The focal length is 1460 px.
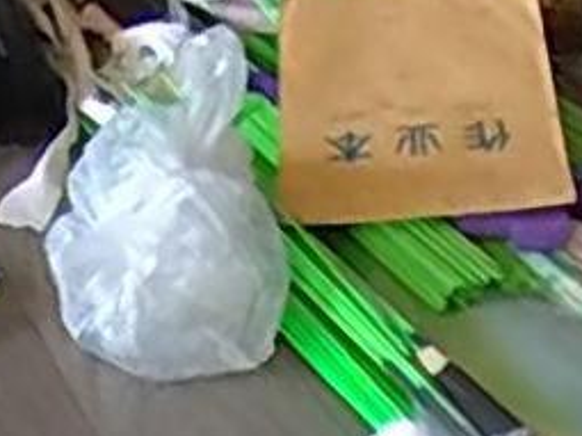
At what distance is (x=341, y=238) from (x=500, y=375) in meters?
0.169

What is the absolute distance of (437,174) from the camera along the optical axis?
93.0cm

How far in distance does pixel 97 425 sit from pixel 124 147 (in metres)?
0.170

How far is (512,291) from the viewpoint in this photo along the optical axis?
866 mm

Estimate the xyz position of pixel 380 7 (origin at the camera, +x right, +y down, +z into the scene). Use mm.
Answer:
(64, -150, 1049)

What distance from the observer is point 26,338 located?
889mm

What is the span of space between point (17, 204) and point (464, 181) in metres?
0.311

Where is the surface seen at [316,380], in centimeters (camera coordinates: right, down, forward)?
(1.4, 9.3, 84.4)

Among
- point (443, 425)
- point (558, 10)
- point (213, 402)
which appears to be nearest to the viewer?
point (443, 425)

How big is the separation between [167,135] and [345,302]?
0.150 metres

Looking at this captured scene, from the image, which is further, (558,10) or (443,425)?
(558,10)

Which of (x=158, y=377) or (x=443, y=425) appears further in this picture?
(x=158, y=377)

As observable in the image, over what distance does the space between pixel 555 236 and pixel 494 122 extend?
0.113 m

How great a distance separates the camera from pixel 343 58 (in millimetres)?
1028

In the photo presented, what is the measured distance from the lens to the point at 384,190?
0.932 meters

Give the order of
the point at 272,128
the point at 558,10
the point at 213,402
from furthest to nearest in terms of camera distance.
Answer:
the point at 558,10 > the point at 272,128 > the point at 213,402

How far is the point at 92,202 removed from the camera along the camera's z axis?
2.975 ft

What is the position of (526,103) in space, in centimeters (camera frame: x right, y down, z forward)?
(15.7, -7.6, 97.1)

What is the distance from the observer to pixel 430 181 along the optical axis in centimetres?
92.6

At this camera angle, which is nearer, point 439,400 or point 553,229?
point 439,400

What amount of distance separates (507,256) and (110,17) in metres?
0.469

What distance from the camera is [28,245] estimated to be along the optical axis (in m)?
0.963

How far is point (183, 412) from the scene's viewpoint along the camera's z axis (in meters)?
0.832
